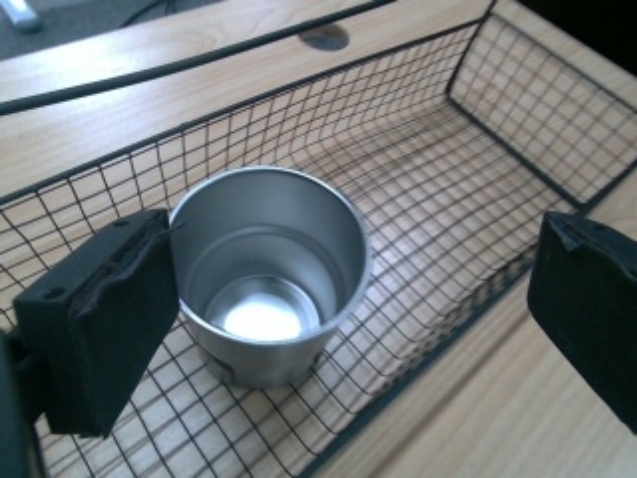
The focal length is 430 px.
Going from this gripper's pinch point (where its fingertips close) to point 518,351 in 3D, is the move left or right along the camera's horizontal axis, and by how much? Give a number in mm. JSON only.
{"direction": "right", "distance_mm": 104}

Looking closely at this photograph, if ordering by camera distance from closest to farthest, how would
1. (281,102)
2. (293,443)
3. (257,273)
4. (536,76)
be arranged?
(293,443)
(257,273)
(281,102)
(536,76)

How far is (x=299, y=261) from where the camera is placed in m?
0.228

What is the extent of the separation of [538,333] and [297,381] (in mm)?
148

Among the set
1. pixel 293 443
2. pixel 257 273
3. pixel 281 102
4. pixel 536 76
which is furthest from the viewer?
pixel 536 76

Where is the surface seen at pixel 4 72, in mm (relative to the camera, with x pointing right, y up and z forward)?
(-224, 119, 310)

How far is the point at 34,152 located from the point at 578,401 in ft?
1.174

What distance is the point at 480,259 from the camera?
0.279 m

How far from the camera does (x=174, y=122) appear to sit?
308mm

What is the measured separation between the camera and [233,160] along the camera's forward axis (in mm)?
290

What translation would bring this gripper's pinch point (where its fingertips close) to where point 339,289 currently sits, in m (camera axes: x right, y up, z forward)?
(-0.002, -0.022, 0.094)

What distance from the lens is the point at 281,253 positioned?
9.00 inches

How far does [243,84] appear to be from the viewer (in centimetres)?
34.1

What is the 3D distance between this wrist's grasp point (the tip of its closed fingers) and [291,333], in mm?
131

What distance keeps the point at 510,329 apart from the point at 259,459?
15.9 cm

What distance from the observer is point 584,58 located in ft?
1.454

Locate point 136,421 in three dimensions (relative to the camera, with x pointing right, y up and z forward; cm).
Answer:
(-8.4, -8.4, 20.0)

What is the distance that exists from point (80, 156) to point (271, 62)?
0.169 metres

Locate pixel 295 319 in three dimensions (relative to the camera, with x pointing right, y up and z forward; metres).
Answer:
(-0.012, -0.044, 0.235)

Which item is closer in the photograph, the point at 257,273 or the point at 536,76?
the point at 257,273

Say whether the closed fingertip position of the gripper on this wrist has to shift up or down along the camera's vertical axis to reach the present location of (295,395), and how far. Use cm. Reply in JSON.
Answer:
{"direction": "down", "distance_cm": 7.6}

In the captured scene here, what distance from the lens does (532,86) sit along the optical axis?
0.392 meters

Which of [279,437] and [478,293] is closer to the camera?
[279,437]

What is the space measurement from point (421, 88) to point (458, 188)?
3.45 inches

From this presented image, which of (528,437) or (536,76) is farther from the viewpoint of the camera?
(536,76)

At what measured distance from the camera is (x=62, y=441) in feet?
0.628

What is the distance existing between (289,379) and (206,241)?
0.251 feet
